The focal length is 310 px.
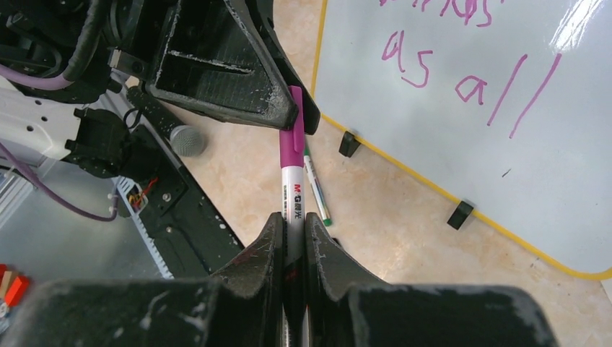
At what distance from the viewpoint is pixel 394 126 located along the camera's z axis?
33.9cm

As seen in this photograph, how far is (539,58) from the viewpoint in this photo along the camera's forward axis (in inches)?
8.79

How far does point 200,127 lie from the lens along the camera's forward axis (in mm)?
536

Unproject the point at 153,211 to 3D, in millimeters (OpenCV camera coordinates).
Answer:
(-256, 60, 520)

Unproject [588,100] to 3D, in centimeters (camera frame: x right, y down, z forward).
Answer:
(19.2, -5.1, 20.9)

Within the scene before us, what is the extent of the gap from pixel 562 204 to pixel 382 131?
175mm

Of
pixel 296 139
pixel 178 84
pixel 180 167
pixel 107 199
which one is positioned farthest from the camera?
pixel 107 199

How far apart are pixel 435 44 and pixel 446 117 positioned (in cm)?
6.6

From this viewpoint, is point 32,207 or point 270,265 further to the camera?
point 32,207

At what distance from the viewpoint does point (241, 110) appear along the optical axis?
14.9 cm

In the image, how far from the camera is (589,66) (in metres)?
0.203

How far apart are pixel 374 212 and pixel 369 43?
189 mm

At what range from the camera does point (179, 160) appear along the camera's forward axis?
537mm

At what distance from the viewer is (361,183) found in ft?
1.284

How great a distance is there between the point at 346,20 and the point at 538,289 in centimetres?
32.7

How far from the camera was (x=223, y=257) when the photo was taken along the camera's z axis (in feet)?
1.452

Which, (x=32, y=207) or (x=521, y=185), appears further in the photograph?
(x=32, y=207)
